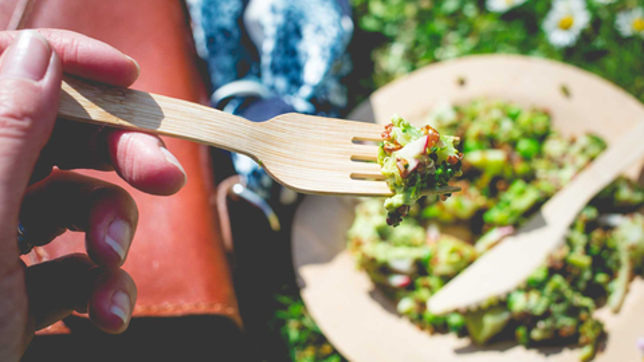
Can you tell me whether the spot at (184, 220) or the wooden fork at pixel (263, 142) is closer to the camera?
Answer:
wooden fork at pixel (263, 142)
For this image, determine the depth of the spot at (176, 266). In m, please. Just the number.
Answer:
0.212
What's the camera depth reading for the spot at (160, 77) in m? Just the number.
Answer:
0.235
Along the viewing direction, how far away is the spot at (146, 15) in m? Just the number.
Answer:
0.241
How far is the spot at (146, 15) located from the wooden fork at pixel (263, 142) in m? Just the number.
Answer:
0.123
